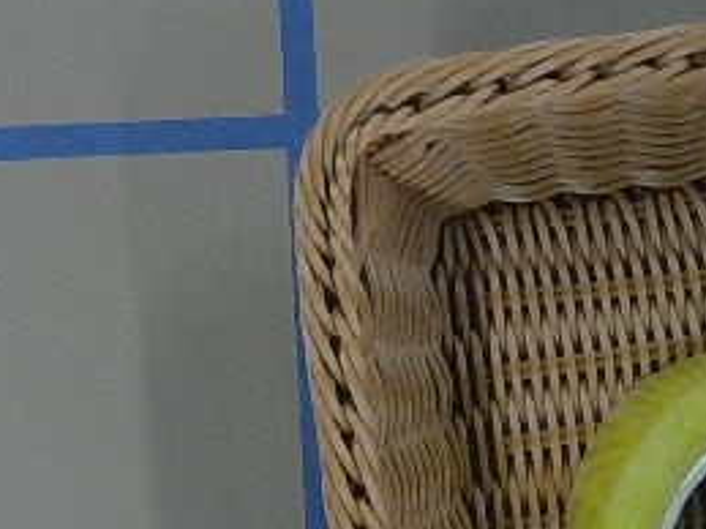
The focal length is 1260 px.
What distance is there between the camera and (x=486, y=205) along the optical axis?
1.213ft

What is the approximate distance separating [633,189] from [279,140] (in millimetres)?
107

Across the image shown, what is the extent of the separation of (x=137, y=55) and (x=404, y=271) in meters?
0.107

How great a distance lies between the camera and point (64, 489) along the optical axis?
0.378 m

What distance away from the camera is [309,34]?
1.263ft

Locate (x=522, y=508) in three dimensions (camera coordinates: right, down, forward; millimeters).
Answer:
(49, 70, 363)

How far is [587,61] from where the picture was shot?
12.33 inches

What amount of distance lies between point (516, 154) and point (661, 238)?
55mm

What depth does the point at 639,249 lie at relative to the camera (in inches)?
14.39

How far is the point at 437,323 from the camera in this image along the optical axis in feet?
1.193

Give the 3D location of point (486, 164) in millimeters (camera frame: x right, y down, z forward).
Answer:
(37, -27, 347)

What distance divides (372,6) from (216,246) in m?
0.087

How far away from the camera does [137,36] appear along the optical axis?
1.264ft

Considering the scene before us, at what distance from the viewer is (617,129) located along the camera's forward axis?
339 millimetres

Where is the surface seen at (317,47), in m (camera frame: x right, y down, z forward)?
(-0.011, -0.066, 0.385)

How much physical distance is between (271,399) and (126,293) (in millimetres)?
53

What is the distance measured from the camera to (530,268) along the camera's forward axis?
0.366 meters

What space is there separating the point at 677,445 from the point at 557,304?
67 millimetres
